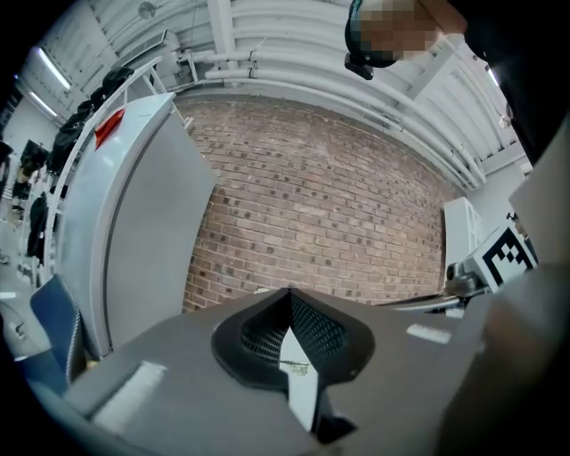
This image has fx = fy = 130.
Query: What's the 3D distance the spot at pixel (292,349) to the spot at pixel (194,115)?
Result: 1833 mm
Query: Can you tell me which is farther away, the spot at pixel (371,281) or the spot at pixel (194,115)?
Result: the spot at pixel (194,115)
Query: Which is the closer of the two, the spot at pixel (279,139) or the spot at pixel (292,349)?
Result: the spot at pixel (292,349)
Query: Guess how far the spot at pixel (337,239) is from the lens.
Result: 802 mm
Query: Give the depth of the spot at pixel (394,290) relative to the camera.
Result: 774 mm
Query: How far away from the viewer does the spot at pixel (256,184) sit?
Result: 818 mm
